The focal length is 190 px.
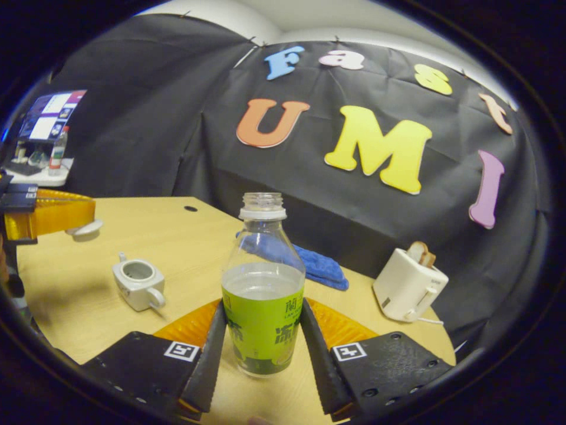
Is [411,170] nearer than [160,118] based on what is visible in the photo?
Yes

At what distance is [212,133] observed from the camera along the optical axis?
0.94 m

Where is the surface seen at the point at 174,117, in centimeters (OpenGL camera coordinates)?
(-61.3, 63.8, -82.8)

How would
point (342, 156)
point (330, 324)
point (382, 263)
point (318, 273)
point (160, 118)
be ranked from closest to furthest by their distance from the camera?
point (330, 324), point (318, 273), point (382, 263), point (342, 156), point (160, 118)

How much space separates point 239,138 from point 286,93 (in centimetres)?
37.6

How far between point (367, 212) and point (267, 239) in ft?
1.88

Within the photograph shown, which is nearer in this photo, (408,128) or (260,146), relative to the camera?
(408,128)

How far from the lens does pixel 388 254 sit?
22.31 inches

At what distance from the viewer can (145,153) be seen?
0.77 meters

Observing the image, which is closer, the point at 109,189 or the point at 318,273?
the point at 318,273

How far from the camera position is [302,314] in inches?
4.89

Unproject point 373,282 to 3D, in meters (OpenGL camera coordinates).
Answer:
(0.332, -0.281, -0.583)

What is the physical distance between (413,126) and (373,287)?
0.69 metres

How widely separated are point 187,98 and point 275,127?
63.5 cm

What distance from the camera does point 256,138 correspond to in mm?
835

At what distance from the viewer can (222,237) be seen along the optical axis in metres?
0.57

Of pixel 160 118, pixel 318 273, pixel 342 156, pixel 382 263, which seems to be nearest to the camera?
pixel 318 273

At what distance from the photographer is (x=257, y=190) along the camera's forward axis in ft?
2.60

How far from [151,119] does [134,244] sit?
2.767 ft

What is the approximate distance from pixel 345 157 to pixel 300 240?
1.288 ft

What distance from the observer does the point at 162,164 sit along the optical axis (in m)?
0.90

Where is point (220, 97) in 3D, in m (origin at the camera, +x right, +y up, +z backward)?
(-0.384, 0.856, -0.968)

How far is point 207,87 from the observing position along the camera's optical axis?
2.977 ft
